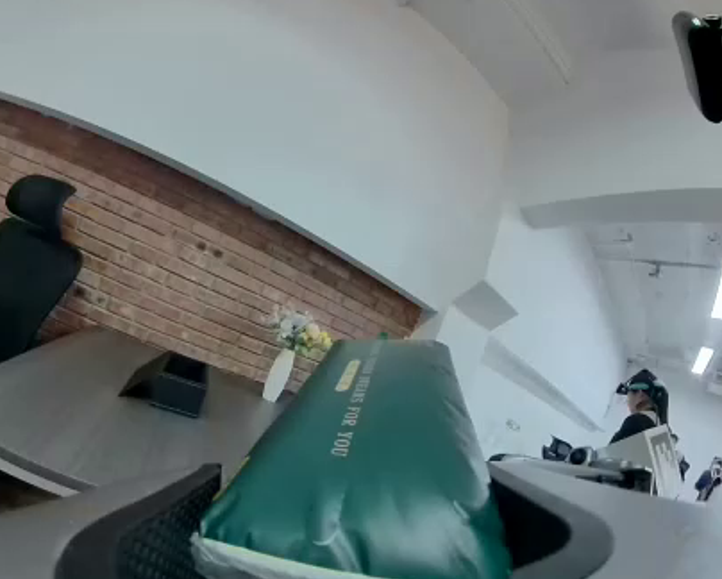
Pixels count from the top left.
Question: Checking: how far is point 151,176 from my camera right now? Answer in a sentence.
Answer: I'd say 867 mm.

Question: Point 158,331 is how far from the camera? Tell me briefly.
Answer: Maybe 878 mm.

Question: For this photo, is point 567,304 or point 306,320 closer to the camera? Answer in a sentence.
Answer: Point 306,320 is nearer.

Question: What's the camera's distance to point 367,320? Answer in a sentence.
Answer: It's roughly 1345 mm from the lens.

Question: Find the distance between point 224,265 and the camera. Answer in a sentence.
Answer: That's 1014 mm.

